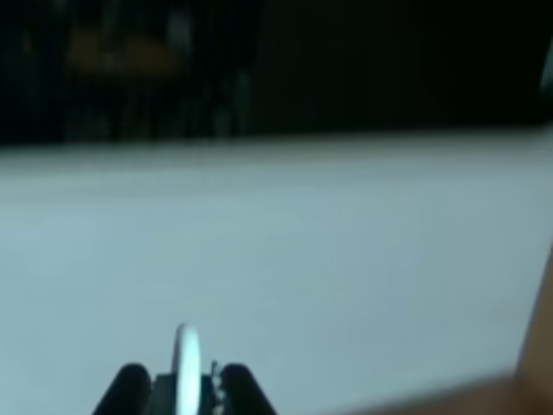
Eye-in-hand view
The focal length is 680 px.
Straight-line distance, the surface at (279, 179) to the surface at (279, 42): 561 millimeters.
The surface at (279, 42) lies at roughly 1237 millimeters from the camera.
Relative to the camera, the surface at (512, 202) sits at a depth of 992 millimeters.
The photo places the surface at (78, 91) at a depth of 1144 millimeters.
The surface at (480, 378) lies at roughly 1124 millimeters from the camera.
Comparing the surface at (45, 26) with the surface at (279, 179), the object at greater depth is the surface at (45, 26).
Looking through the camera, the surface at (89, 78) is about 1143 millimeters away.
